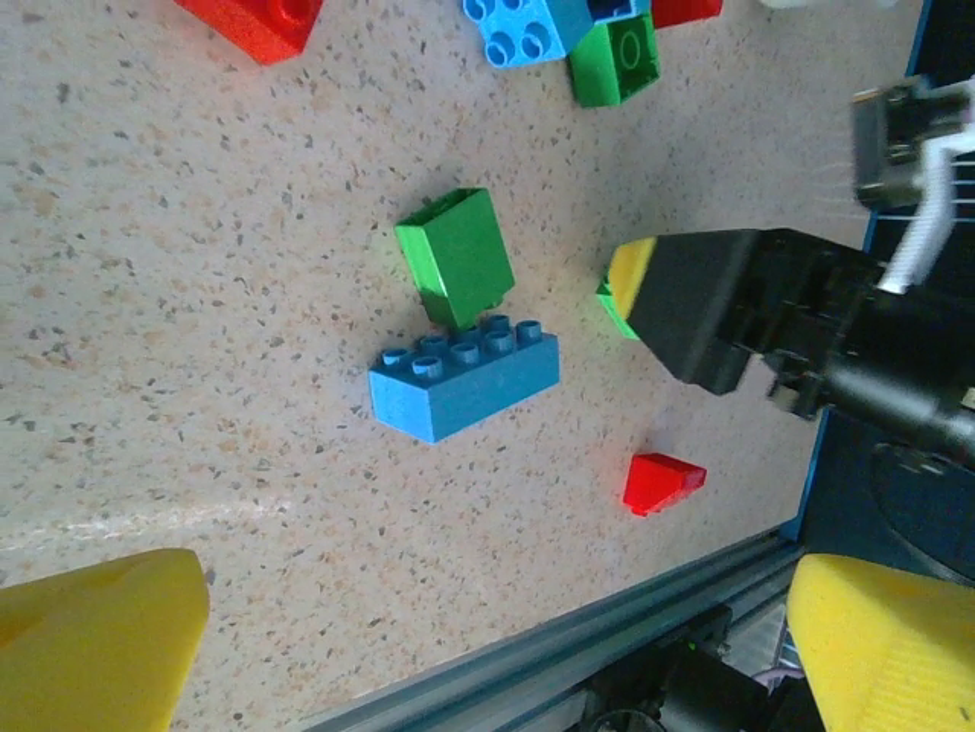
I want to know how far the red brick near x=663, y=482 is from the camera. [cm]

33 centimetres

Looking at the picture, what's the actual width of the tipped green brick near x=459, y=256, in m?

0.03 metres

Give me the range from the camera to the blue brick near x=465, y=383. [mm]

191 millimetres

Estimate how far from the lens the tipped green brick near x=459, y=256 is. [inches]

8 inches

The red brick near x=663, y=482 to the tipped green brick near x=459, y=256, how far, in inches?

8 inches

